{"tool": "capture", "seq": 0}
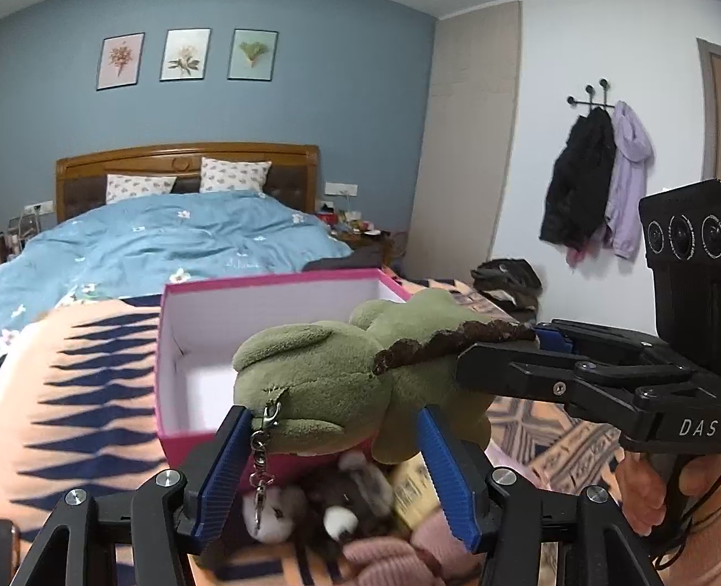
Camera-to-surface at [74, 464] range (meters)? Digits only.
0.2
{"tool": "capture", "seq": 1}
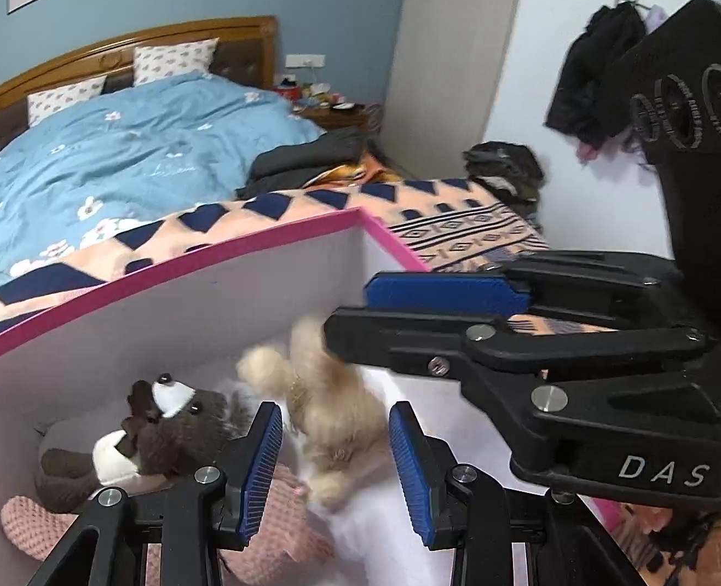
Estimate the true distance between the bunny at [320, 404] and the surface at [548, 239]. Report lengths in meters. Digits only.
1.7
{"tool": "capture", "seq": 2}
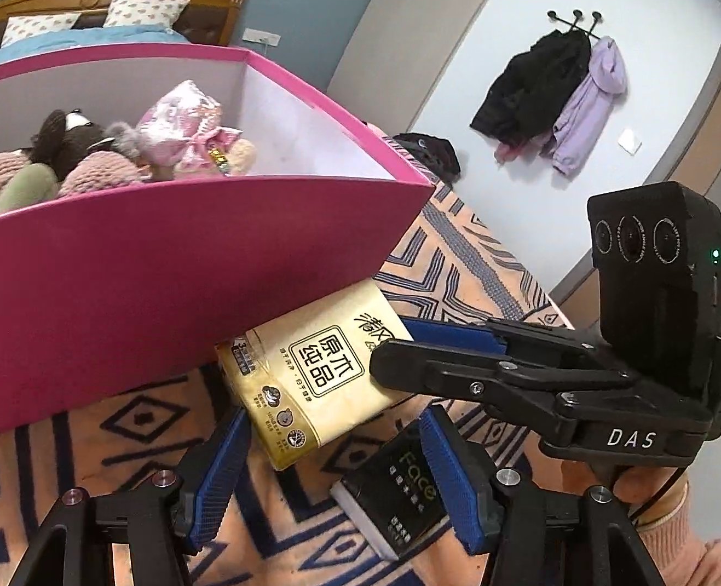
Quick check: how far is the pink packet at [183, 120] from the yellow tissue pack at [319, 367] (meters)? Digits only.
0.2
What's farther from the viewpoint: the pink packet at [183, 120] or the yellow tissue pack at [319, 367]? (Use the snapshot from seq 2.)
pink packet
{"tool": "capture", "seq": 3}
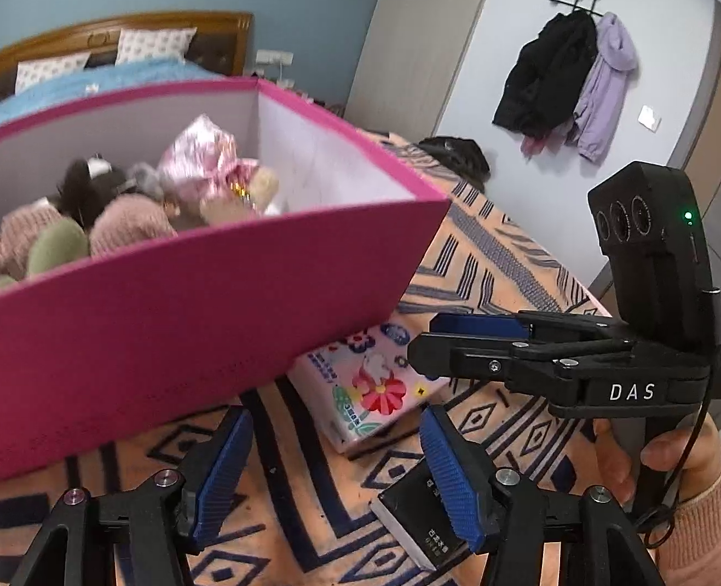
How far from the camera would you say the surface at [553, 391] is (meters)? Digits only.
0.1
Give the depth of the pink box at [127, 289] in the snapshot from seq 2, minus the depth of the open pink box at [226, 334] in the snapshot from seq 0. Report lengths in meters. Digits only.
-0.3
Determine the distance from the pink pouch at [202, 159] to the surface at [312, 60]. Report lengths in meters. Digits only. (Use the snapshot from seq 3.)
2.3
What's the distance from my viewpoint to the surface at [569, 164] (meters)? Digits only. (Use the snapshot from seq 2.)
1.1
